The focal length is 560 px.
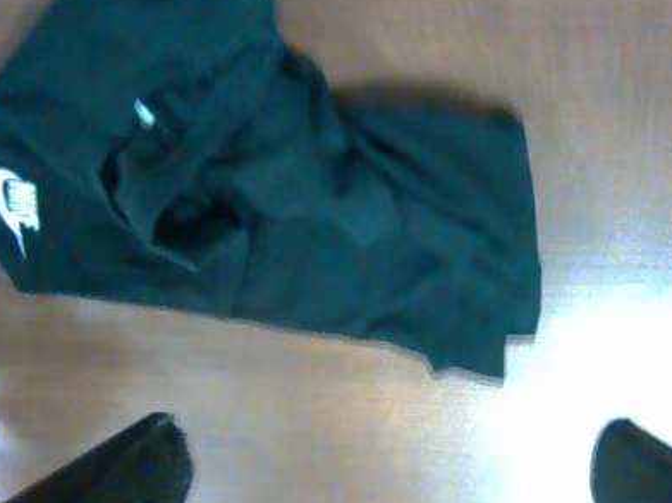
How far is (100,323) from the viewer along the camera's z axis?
1.228 feet

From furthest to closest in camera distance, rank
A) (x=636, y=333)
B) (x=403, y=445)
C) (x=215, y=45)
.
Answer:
1. (x=403, y=445)
2. (x=636, y=333)
3. (x=215, y=45)

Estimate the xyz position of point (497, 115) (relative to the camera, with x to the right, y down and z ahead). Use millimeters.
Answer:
(92, -77, 308)

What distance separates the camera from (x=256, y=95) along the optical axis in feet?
0.97

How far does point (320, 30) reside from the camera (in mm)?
316

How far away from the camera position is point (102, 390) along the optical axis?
38.4 centimetres

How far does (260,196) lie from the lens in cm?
31.2

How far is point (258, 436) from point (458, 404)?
13.2 centimetres

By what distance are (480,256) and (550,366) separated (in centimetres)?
9.0

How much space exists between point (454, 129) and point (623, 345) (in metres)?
0.17

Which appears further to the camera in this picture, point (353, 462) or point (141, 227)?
point (353, 462)

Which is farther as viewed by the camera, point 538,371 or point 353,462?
point 353,462

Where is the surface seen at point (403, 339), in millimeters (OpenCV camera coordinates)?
(41, 53, 335)

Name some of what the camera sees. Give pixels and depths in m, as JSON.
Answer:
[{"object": "T-shirt", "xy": [274, 191], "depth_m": 0.308}]

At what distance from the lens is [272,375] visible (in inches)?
14.25

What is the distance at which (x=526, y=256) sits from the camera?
29.8 centimetres

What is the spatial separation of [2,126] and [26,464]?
0.23 meters

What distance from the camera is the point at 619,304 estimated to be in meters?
0.32
